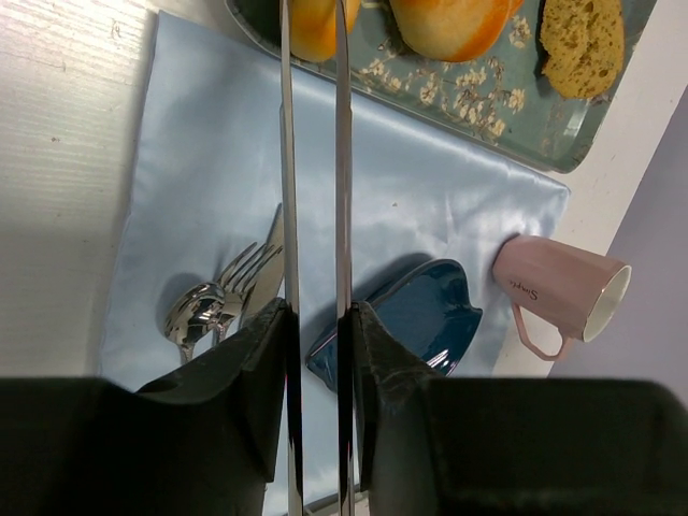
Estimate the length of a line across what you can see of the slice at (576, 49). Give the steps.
Physical size ≈ 6.5 cm
Edges: (546, 49), (624, 49)
Size in the image = 624 − 546 = 78 px
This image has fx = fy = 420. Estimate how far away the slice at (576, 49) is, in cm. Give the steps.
Distance = focal length × physical size / size in the image = 420 × 6.5 / 78 = 35.0 cm
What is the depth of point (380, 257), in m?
0.336
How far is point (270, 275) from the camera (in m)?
0.272
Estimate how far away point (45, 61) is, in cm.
16.2
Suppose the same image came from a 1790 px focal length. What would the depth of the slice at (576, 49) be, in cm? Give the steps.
Distance = focal length × physical size / size in the image = 1790 × 6.5 / 78 = 149.2 cm
